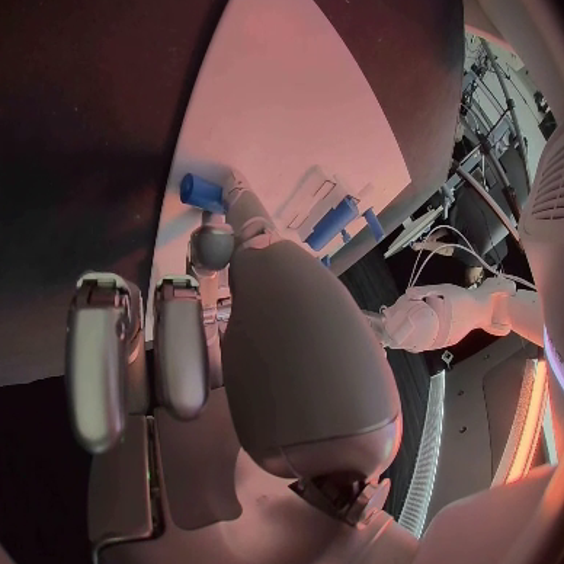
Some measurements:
### Tell me the distance from the camera to point x=108, y=255. I need it in millimeters. A rough figure will do. Write numbers in words.
One hundred one millimetres.

### Check whether the distance from the camera to the small blue peg located at x=201, y=188 exceeds 230 millimetres. (yes/no)
No.

### Camera-to-point x=371, y=214 range? I need it in millimeters. A rough figure will do. Write numbers in words.
Two hundred seventy-six millimetres.

### how far is point x=330, y=198 from the small blue peg located at x=201, y=188 in real life
I need it in millimeters. A rough figure will do. Write numbers in words.
One hundred eighteen millimetres.

### Need the camera-distance difference: point x=330, y=198 minus point x=220, y=137. I need it in millimeters. A rough figure will do. Write numbers in words.
Eighty-four millimetres.

### Compute the depth of point x=102, y=212 in camera coordinates. I need it in millimeters. A rough figure will do. Write numbers in words.
Seventy-seven millimetres.

